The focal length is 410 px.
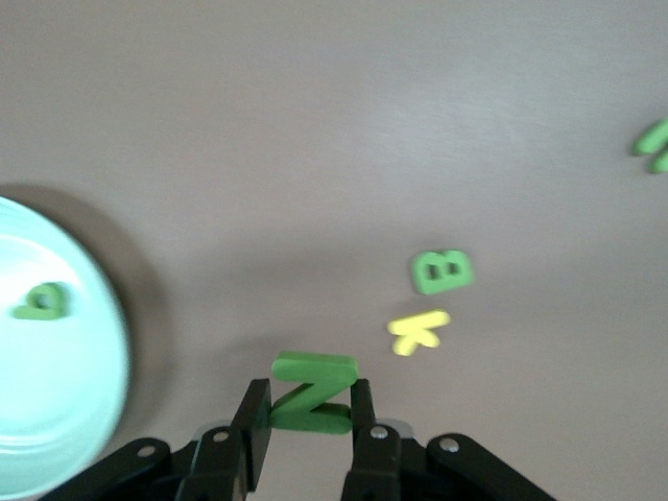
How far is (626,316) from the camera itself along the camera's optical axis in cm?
24.3

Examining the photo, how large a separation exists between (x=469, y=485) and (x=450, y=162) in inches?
7.14

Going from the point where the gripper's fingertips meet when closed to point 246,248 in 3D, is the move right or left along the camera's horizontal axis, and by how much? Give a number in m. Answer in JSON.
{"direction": "left", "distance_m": 0.044}

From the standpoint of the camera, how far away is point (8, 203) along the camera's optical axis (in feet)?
0.752

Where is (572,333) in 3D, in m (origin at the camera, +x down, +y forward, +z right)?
(0.050, 0.247, 0.145)

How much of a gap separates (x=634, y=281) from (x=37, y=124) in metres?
0.374

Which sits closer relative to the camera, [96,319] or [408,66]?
[408,66]

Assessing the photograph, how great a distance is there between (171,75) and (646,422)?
0.361m

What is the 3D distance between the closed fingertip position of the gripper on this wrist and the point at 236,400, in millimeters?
120

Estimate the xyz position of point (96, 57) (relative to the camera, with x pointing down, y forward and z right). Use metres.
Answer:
(-0.115, 0.237, -0.142)

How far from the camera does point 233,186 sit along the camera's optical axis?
9.59 inches

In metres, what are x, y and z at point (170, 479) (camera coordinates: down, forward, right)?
(0.060, 0.105, -0.043)

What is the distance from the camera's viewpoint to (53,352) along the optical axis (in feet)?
0.845

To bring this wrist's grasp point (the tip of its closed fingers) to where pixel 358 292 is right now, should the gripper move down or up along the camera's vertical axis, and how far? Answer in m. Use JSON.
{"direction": "up", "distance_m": 0.035}

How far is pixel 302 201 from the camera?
0.243 m

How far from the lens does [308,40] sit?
22.9 centimetres

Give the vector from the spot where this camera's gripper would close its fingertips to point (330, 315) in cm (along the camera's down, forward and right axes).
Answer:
(-2.0, 8.9, 0.7)

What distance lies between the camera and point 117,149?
0.244 m

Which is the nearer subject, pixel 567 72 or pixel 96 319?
pixel 567 72

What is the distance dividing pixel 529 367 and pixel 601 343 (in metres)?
0.046

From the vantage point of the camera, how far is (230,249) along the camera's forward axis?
0.818ft

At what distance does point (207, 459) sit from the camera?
10.4 cm

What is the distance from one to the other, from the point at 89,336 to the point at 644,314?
34.4cm

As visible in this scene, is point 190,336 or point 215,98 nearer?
point 215,98

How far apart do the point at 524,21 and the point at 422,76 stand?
0.063 m
